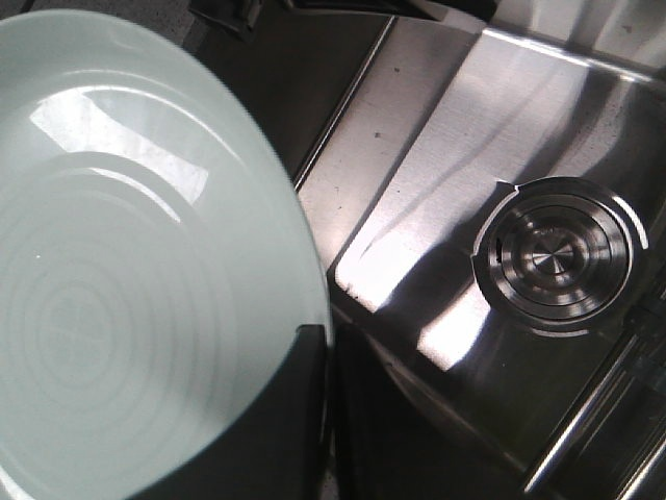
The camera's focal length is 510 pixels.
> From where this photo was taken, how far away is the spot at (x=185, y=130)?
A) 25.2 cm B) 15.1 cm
B) 15.1 cm
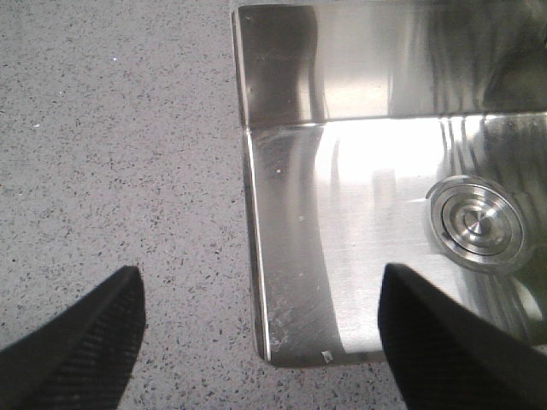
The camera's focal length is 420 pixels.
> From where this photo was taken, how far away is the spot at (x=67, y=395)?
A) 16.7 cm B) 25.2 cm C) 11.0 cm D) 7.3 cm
D) 7.3 cm
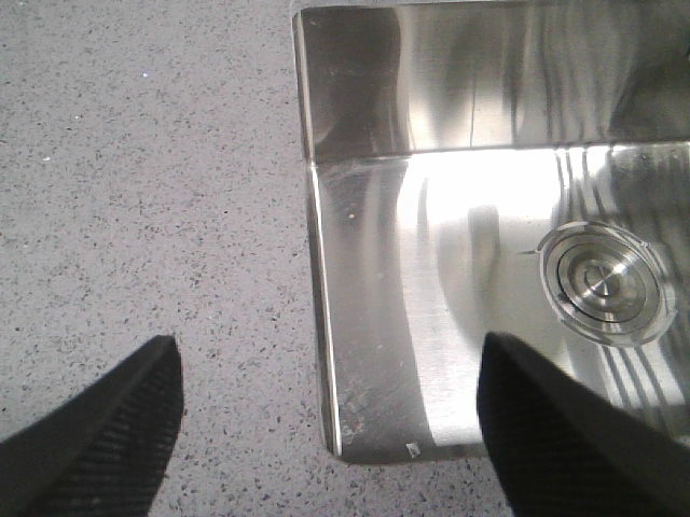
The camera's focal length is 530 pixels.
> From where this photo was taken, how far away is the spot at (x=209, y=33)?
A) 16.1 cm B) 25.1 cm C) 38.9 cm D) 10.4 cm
C) 38.9 cm
